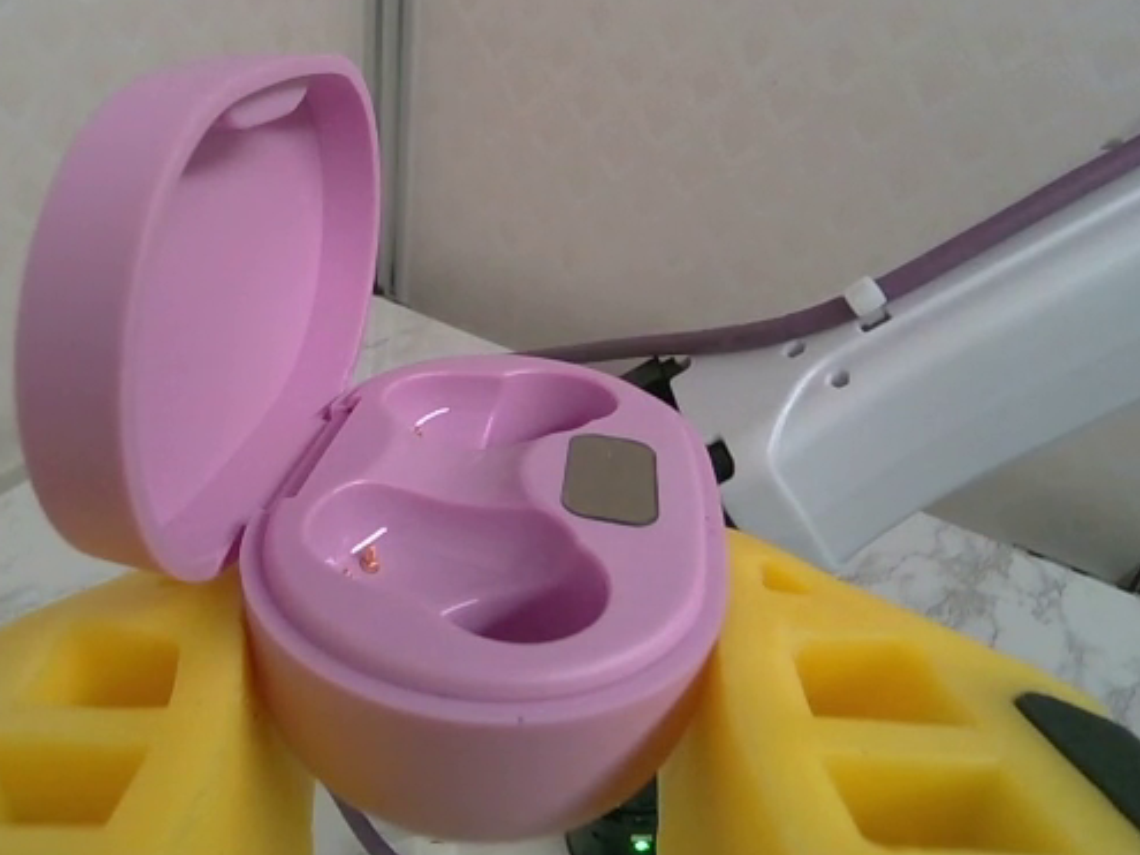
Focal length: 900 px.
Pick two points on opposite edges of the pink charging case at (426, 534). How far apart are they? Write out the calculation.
Actual size ≈ 6.0 cm
Endpoints: (70, 152), (650, 774)
Size in pixels = sqrt((650 - 70)^2 + (774 - 152)^2) = 850 px
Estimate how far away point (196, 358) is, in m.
0.081
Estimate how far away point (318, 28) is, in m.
0.798
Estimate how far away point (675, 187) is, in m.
0.774
